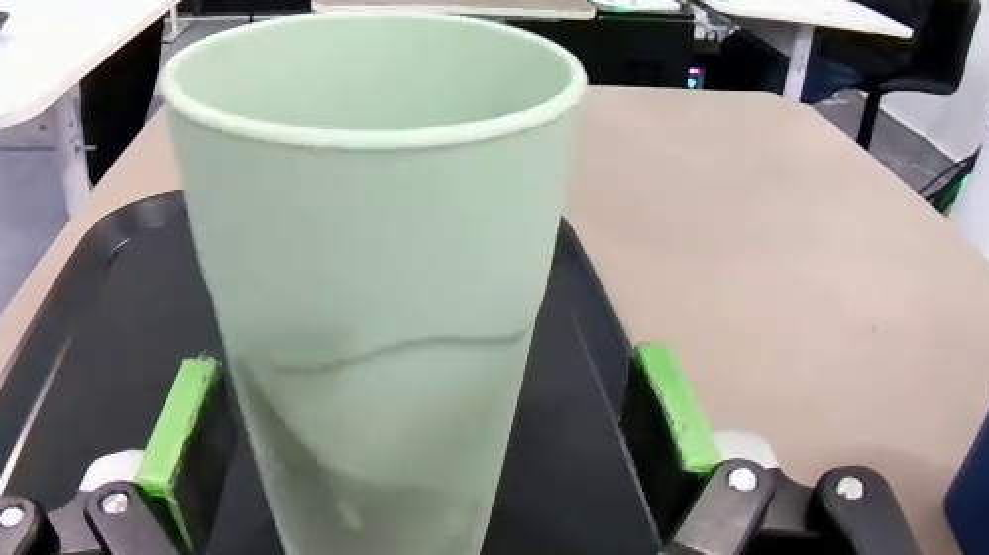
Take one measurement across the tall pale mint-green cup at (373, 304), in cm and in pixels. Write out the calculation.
Actual size: about 7.3 cm
Opposite edges: (203, 273), (530, 334)
Size in the image = sqrt((530 - 203)^2 + (334 - 273)^2) = 333 px
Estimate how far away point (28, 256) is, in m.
1.97
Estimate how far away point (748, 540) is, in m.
0.08
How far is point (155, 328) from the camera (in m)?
0.32
